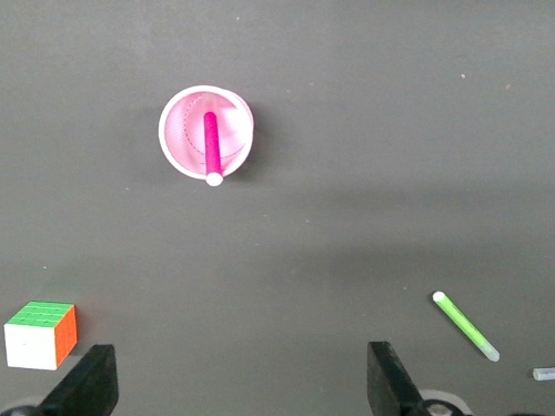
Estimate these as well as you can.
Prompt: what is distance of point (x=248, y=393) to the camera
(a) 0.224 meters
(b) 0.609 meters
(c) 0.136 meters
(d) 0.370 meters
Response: b

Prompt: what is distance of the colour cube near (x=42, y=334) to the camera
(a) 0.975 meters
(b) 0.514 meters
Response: b

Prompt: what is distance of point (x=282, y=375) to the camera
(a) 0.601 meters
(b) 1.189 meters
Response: a

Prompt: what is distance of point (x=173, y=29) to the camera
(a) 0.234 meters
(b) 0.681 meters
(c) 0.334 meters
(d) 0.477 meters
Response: d

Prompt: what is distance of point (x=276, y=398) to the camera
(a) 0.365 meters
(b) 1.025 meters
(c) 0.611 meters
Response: c

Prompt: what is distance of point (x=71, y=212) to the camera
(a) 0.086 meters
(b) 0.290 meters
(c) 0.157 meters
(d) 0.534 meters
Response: d

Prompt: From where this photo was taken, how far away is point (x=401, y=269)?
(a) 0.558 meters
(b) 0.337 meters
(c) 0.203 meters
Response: a

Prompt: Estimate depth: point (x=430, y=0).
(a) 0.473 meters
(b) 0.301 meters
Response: a

